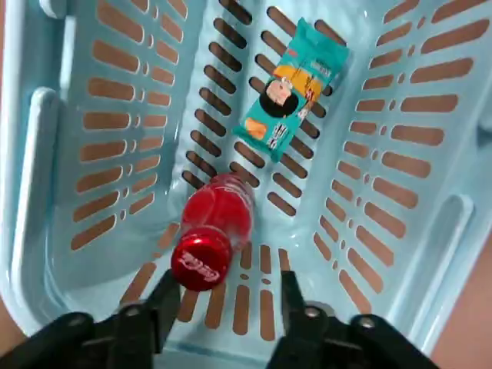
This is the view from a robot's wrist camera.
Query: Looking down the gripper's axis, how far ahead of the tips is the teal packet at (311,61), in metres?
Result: 0.124 metres or so.
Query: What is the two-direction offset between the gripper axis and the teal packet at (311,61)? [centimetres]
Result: Go 6.2 centimetres to the right and 14.8 centimetres up.
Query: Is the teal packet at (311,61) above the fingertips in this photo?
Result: Yes.
